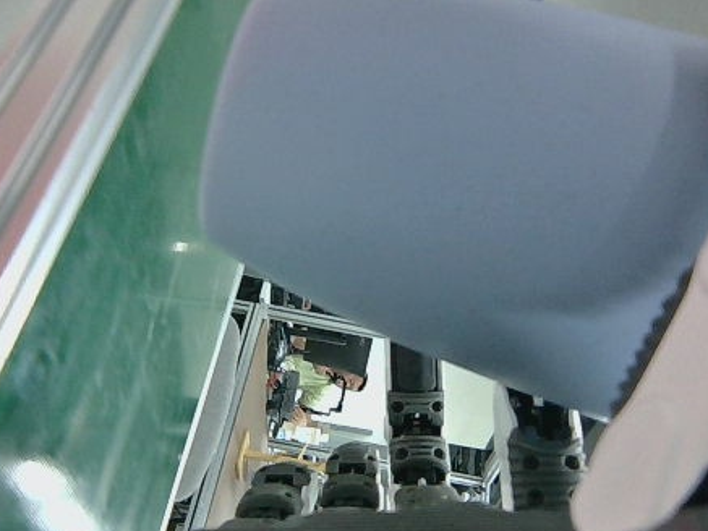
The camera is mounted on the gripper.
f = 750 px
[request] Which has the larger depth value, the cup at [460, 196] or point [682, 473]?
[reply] the cup at [460, 196]
